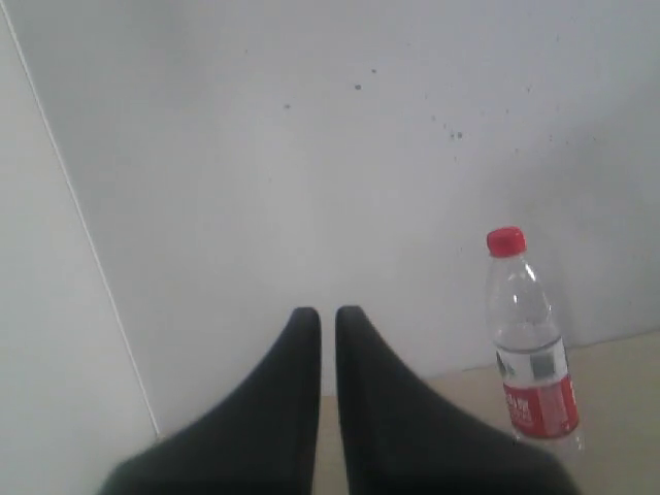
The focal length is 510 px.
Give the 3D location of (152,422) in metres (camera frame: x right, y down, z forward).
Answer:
(-0.267, 0.301, 0.780)

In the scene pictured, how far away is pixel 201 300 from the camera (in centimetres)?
73.3

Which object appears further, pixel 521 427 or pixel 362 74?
pixel 362 74

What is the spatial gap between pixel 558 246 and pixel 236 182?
440mm

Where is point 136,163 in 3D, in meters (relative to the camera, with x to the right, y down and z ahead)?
(-0.262, -0.083, 0.699)

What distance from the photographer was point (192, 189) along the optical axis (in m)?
0.70

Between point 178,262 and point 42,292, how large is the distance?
0.563 ft

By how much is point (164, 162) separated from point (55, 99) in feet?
0.54

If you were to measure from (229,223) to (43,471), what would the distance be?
1.171 ft

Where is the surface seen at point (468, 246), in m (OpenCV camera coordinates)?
(0.191, 0.031, 0.689)

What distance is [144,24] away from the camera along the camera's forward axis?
0.66 m

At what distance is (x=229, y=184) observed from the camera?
69.6 centimetres

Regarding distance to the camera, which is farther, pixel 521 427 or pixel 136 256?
pixel 136 256

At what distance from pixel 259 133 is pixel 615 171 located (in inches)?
18.19

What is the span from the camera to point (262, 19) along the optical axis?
0.65 metres

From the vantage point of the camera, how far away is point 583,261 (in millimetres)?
678

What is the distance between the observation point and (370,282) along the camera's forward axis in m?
0.71

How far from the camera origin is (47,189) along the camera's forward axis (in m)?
0.66

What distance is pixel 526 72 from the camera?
0.64 meters

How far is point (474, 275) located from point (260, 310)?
1.000 feet

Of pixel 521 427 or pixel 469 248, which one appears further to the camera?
pixel 469 248
